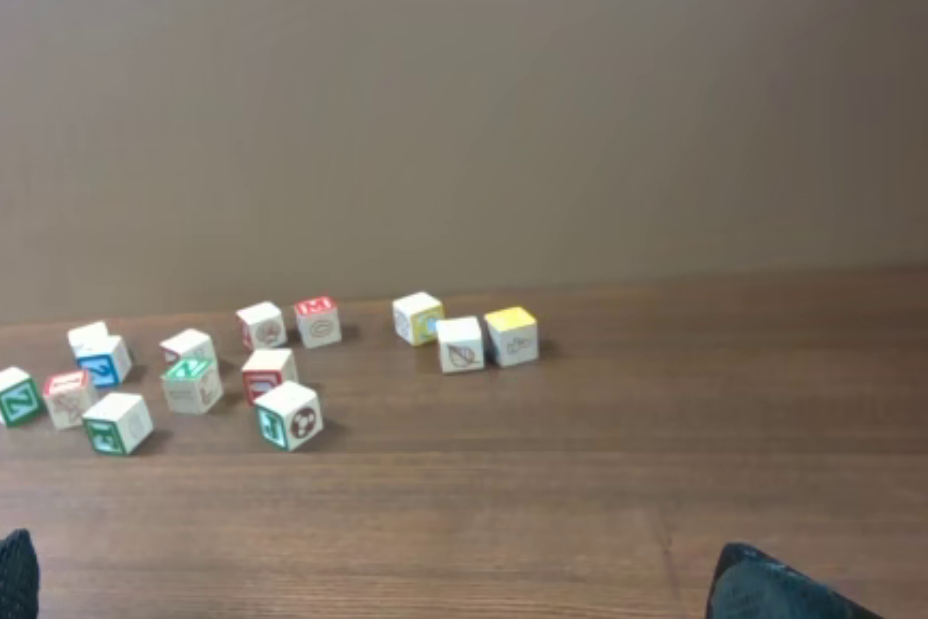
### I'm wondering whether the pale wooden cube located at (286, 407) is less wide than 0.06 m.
Yes.

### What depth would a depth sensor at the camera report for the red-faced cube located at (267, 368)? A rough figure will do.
0.49 m.

